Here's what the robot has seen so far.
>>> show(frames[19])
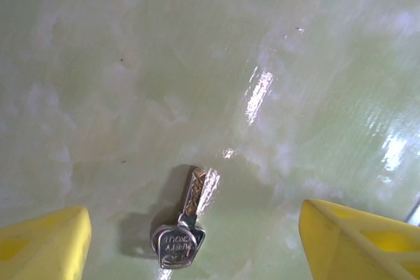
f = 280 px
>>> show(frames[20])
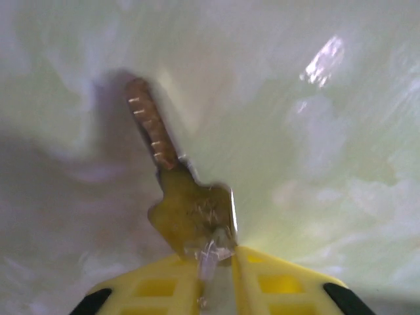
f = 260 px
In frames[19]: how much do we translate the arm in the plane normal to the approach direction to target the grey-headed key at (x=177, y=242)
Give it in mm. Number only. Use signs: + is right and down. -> (-7, 44)
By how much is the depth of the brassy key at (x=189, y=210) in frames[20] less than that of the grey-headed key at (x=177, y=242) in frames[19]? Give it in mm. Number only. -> 57
